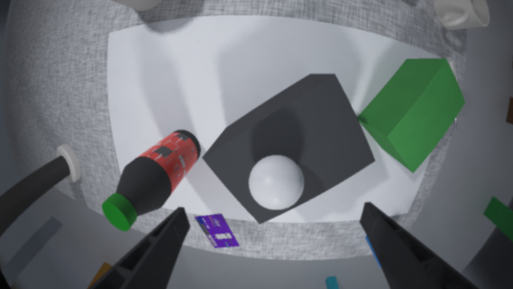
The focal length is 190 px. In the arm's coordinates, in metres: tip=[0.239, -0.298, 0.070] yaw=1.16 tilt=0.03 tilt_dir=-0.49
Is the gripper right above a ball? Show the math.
Ball: pixel (276, 182)
Where the gripper would land: (274, 193)
Offset right in the picture ≈ 0.002 m
Offset up in the picture ≈ 0.006 m
Picture right, in the arm's axes = (cos(yaw), sin(yaw)) = (cos(1.16), sin(1.16)) = (0.399, 0.917)
Picture up, in the arm's axes = (-sin(yaw), cos(yaw)) = (-0.917, 0.399)
Move = offset right × picture right + offset up × picture up = 0.002 × (0.399, 0.917) + 0.006 × (-0.917, 0.399) = (-0.005, 0.004) m
Target = tip + move = (0.239, -0.298) + (-0.005, 0.004) = (0.234, -0.294) m
Distance to move = √((-0.005)² + 0.004²) = 0.006 m
Lined up (within 0.02 m)? 0.006 < 0.02, so yes
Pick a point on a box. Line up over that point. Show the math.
Box: pixel (295, 135)
Where the gripper would land: (274, 193)
Offset right in the picture ≈ 0.017 m
Offset up in the picture ≈ 0.025 m
Picture right, in the arm's axes = (cos(yaw), sin(yaw)) = (cos(1.16), sin(1.16)) = (0.399, 0.917)
Picture up, in the arm's axes = (-sin(yaw), cos(yaw)) = (-0.917, 0.399)
Move = offset right × picture right + offset up × picture up = 0.017 × (0.399, 0.917) + 0.025 × (-0.917, 0.399) = (-0.016, 0.026) m
Target = tip + move = (0.239, -0.298) + (-0.016, 0.026) = (0.223, -0.272) m
Distance to move = √((-0.016)² + 0.026²) = 0.031 m
Lined up before moving (within 0.02 m)? 0.031 ≥ 0.02, so no
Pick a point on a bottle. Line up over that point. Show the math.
Bottle: pixel (151, 179)
Where the gripper would land: (274, 193)
Offset right in the picture ≈ -0.106 m
Offset up in the picture ≈ -0.008 m, ignoring height (the point only appears above the landing spot because of the viewpoint)
Picture right, in the arm's axes = (cos(yaw), sin(yaw)) = (cos(1.16), sin(1.16)) = (0.399, 0.917)
Picture up, in the arm's axes = (-sin(yaw), cos(yaw)) = (-0.917, 0.399)
Move = offset right × picture right + offset up × picture up = -0.106 × (0.399, 0.917) + (-0.008) × (-0.917, 0.399) = (-0.035, -0.100) m
Target = tip + move = (0.239, -0.298) + (-0.035, -0.100) = (0.204, -0.398) m
Distance to move = √((-0.035)² + (-0.100)²) = 0.106 m
Lined up before moving (within 0.02 m)? 0.106 ≥ 0.02, so no
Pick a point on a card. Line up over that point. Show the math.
Card: pixel (217, 230)
Where the gripper would land: (274, 193)
Offset right in the picture ≈ -0.101 m
Offset up in the picture ≈ -0.179 m
Picture right, in the arm's axes = (cos(yaw), sin(yaw)) = (cos(1.16), sin(1.16)) = (0.399, 0.917)
Picture up, in the arm's axes = (-sin(yaw), cos(yaw)) = (-0.917, 0.399)
Move = offset right × picture right + offset up × picture up = -0.101 × (0.399, 0.917) + (-0.179) × (-0.917, 0.399) = (0.124, -0.164) m
Target = tip + move = (0.239, -0.298) + (0.124, -0.164) = (0.363, -0.462) m
Distance to move = √(0.124² + (-0.164)²) = 0.206 m
Lined up before moving (within 0.02 m)? 0.206 ≥ 0.02, so no
